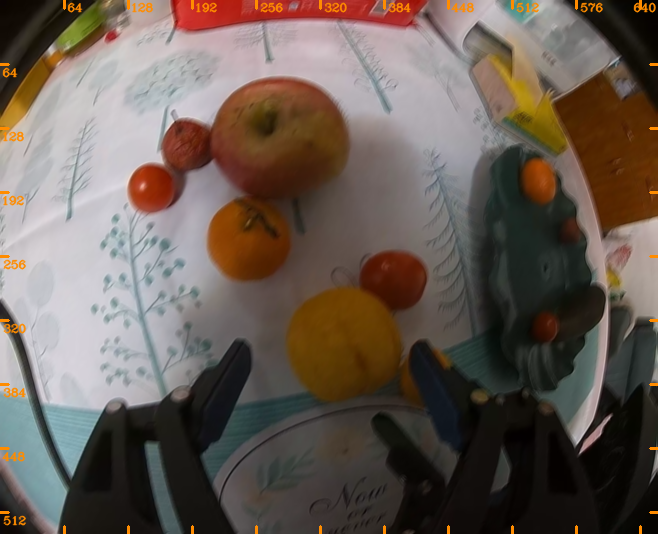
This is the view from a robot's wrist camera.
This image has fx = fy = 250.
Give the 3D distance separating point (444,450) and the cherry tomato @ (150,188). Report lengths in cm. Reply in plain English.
From point (444,450) to the cherry tomato @ (150,188) it is 26.3 cm.
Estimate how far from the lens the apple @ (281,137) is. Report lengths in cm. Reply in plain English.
In this image, the depth of the apple @ (281,137) is roughly 8.7 cm.
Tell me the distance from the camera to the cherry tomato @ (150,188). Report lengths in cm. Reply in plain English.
The cherry tomato @ (150,188) is at a depth of 10.0 cm.
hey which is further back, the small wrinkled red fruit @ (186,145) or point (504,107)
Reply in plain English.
When the small wrinkled red fruit @ (186,145) and point (504,107) are compared by camera distance, the farther is point (504,107).
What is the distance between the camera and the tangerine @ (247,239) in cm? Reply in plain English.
The camera sees the tangerine @ (247,239) at a depth of 10.1 cm.
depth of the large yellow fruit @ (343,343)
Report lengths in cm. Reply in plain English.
The depth of the large yellow fruit @ (343,343) is 8.9 cm.
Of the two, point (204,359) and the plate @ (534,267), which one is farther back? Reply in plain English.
Comparing how far point (204,359) and the plate @ (534,267) are from the camera, the farther is the plate @ (534,267).
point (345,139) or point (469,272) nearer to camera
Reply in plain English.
Between point (345,139) and point (469,272), the one closer to the camera is point (345,139).
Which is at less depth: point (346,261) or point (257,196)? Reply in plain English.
Weighing point (346,261) against point (257,196) for camera distance, the nearer is point (257,196).
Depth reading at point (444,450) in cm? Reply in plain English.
Looking through the camera, point (444,450) is about 15.0 cm away.
